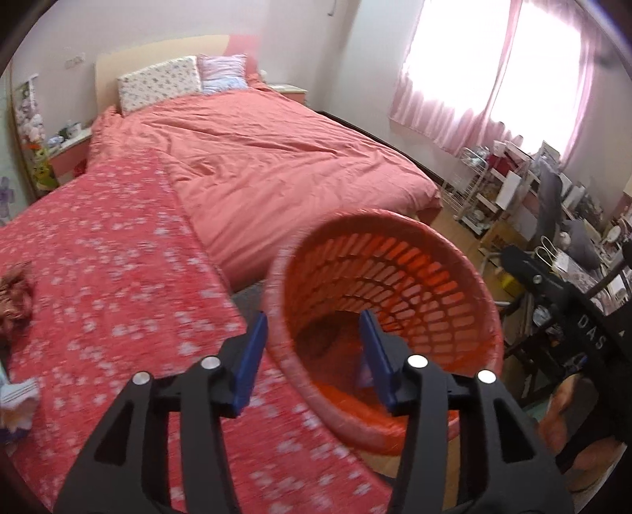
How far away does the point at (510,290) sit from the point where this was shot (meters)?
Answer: Approximately 1.23 m
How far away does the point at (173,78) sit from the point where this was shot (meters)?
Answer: Approximately 1.18 m
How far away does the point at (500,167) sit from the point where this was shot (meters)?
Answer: Approximately 1.23 m
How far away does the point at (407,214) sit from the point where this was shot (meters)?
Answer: Approximately 0.90 m
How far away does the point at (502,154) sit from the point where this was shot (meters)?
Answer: Approximately 1.16 m
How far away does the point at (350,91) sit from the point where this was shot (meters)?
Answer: Approximately 2.26 m
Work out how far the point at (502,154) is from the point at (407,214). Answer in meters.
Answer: Approximately 1.07 m
